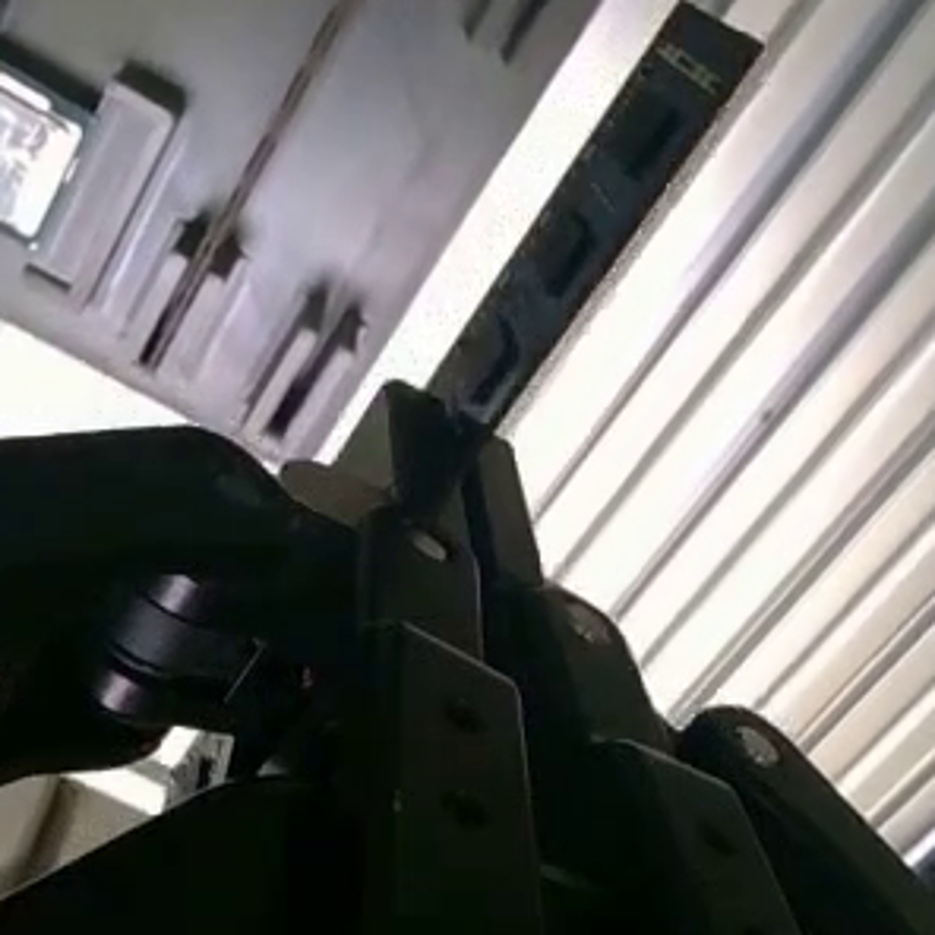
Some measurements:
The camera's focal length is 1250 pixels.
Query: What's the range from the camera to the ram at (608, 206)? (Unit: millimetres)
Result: 135 millimetres or so.
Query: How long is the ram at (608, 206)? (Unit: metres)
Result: close to 0.051 metres
